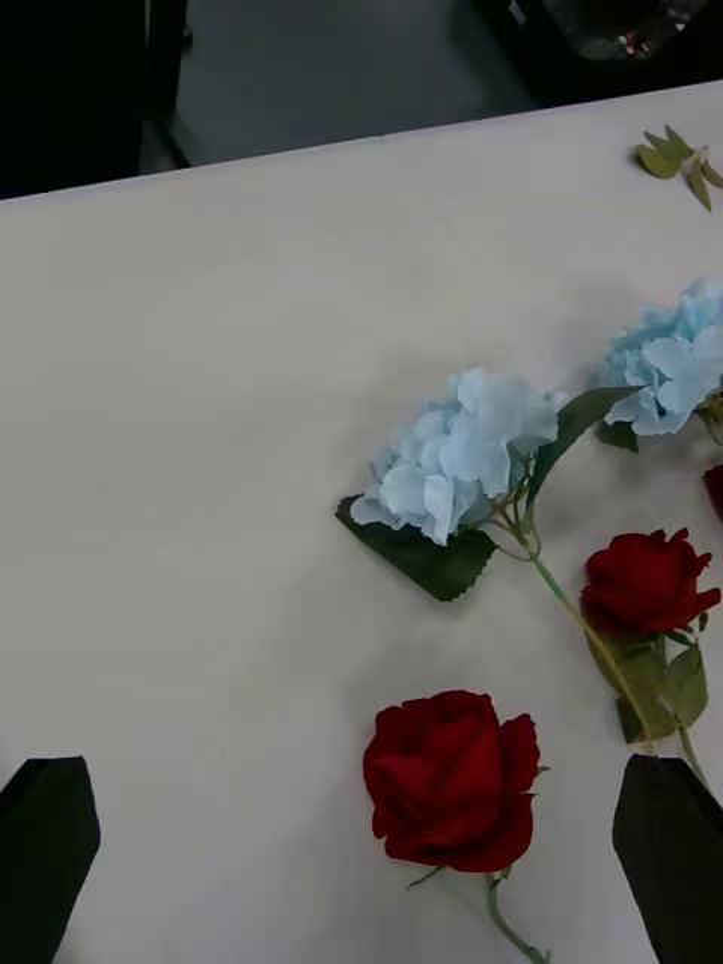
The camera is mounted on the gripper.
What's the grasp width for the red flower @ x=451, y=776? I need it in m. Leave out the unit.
0.083
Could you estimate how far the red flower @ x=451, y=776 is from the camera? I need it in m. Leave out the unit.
0.274
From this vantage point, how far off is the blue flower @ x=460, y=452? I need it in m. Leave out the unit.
0.304
